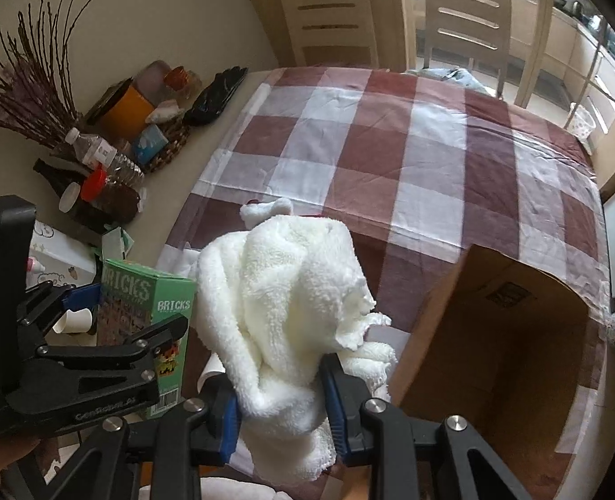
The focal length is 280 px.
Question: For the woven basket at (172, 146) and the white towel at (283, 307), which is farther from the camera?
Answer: The woven basket sits farther back.

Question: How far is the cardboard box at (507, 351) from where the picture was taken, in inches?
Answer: Estimated at 10.2 in.

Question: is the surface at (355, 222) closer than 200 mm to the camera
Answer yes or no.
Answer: no

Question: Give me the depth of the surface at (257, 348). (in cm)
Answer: Its depth is about 9.6 cm.

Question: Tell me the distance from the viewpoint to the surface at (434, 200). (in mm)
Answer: Depth: 355 mm.

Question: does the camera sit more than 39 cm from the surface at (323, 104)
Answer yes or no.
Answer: yes

